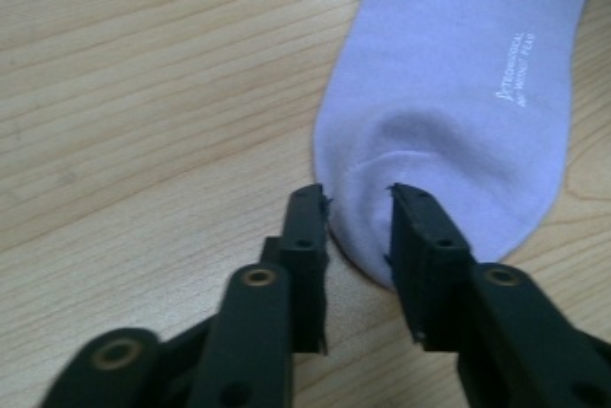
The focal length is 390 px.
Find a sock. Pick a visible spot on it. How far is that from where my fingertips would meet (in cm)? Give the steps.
Where the fingertips would meet: at (351, 220), depth ≈ 11.4 cm
Sock: at (441, 119), depth ≈ 10.7 cm
Forward = object depth - fingertip depth = 10.7 - 11.4 = -0.7 cm
Right of the fingertips ≈ 2.5 cm
Down from the fingertips ≈ -2.8 cm
Distance = √(forward² + right² + down²) = √((-0.7)² + 2.5² + (-2.8)²) = 3.8 cm
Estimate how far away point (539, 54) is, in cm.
14.2
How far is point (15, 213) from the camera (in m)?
0.115
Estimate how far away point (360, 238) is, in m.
0.095
